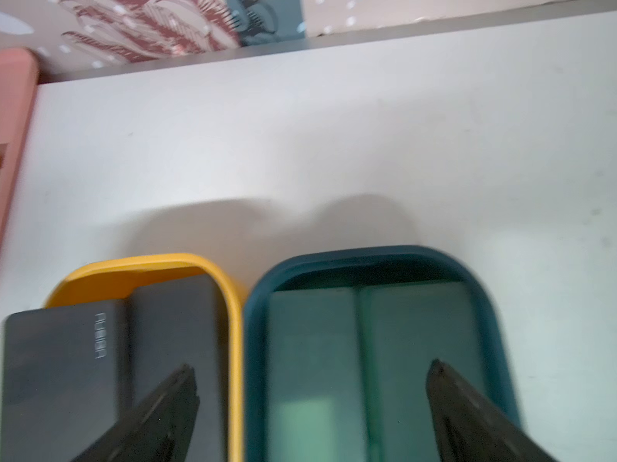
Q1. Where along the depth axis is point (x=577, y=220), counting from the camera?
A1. 0.222 meters

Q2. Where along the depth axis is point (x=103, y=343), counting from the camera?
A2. 0.185 meters

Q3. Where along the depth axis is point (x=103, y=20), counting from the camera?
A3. 0.327 meters

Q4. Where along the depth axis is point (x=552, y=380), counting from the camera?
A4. 0.200 meters

